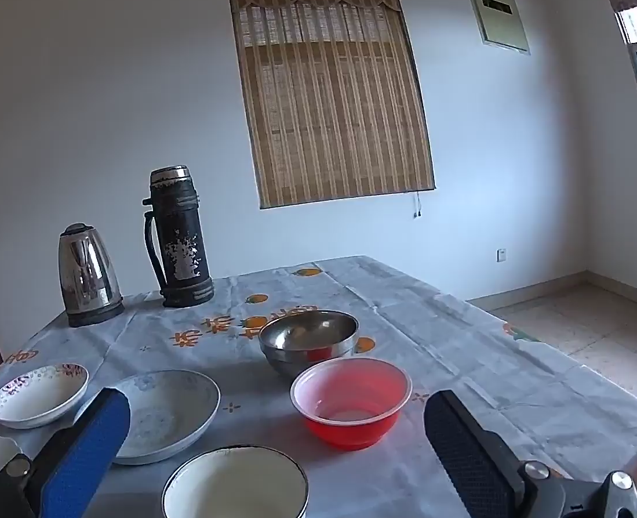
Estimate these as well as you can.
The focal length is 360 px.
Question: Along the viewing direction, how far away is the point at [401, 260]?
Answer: 2.36 m.

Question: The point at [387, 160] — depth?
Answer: 2.25 m.

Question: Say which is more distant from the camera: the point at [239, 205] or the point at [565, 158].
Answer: The point at [565, 158].

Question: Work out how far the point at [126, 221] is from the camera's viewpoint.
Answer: 1.91 m.

